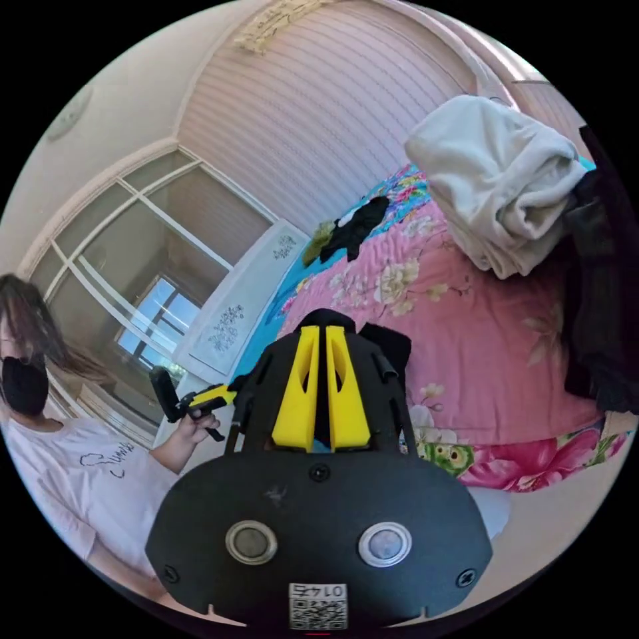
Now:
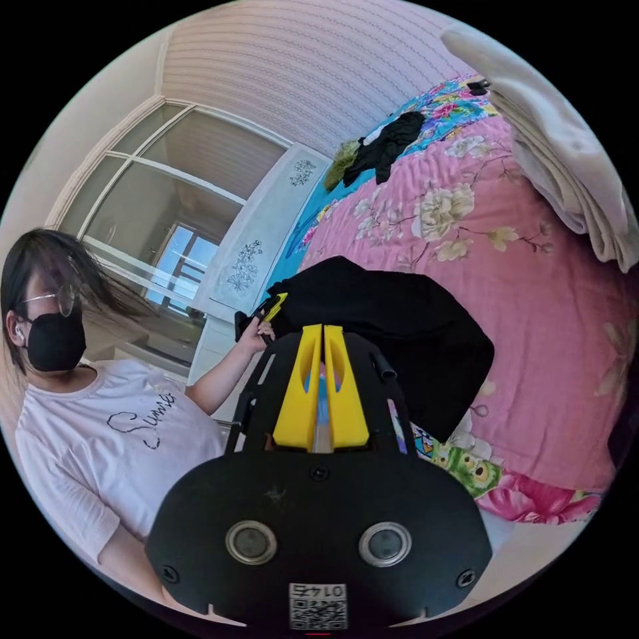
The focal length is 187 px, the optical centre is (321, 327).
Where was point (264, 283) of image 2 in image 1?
[243, 347]
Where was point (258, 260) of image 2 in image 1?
[239, 324]
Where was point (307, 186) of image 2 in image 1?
[287, 260]
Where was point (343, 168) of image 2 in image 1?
[320, 246]
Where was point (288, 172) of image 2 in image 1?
[272, 245]
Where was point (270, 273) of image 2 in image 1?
[249, 338]
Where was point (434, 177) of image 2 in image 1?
[391, 255]
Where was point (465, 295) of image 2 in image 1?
[413, 336]
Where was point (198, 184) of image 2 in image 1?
[191, 243]
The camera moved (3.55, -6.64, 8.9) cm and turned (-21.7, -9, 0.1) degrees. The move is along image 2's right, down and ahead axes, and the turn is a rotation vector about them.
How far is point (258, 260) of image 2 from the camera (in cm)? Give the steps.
Same point in image 1: (239, 324)
Lens distortion: small
Without the rotation = (239, 324) rotated by (21.7, 9, -0.1) degrees = (267, 251)
Disparity in x = 267 − 258 = 9 px, too small to triangulate
Estimated depth ≈ 135.6 cm
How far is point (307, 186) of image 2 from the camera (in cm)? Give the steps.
Same point in image 1: (287, 260)
Lens distortion: too large to triangulate
Estimated depth ≈ 146.2 cm
